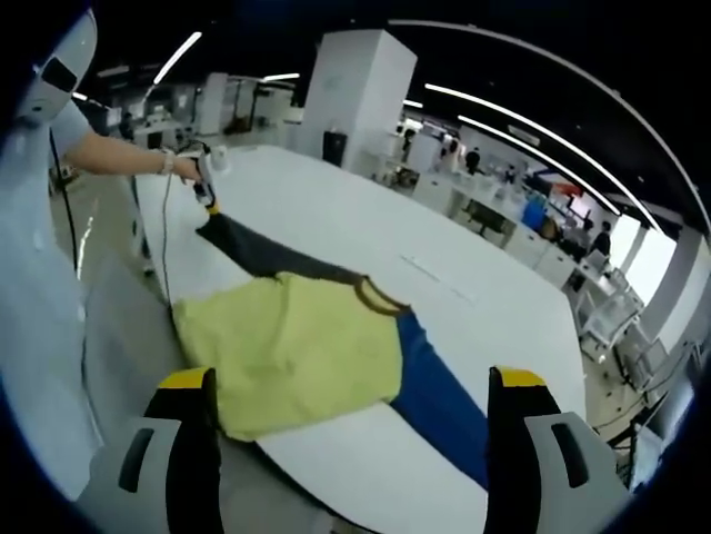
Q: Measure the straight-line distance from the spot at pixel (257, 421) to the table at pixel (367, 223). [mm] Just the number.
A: 697
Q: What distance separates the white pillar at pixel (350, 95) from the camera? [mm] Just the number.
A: 2460
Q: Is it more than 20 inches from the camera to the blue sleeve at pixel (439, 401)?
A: no
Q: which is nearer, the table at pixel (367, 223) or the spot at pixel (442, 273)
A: spot at pixel (442, 273)
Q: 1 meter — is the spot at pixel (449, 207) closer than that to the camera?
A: no
